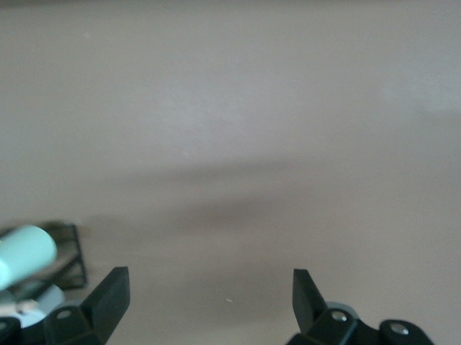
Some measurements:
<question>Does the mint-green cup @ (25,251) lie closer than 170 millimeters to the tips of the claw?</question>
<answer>nope</answer>
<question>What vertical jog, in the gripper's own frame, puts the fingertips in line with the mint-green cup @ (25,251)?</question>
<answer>down 89 millimeters</answer>
